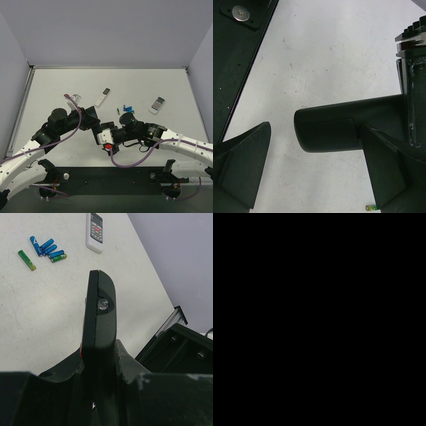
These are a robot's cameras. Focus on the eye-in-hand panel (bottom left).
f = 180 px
Which sits closer to the camera, the table at (14, 319) or the point at (205, 275), in this frame? Reply in plain English.
Comparing how far the table at (14, 319) and the point at (205, 275) are from the camera, the nearer is the table at (14, 319).
What's the z-distance of the remote control at (98, 324) from the camera? In meters, please. Roughly is fine. Reply in plain English.
Along the camera's viewing axis, the remote control at (98, 324) is 0.08 m out.
What's the distance to the point at (40, 326) from the camera position? In meters, please. Roughly is fine. Reply in plain English.
The range from the camera to the point at (40, 326) is 0.34 m.
Say which is more distant from the camera: the batteries at (27, 259) or the point at (176, 414). Reply in plain English.
Seen from the camera, of the batteries at (27, 259) and the point at (176, 414) the further one is the batteries at (27, 259).
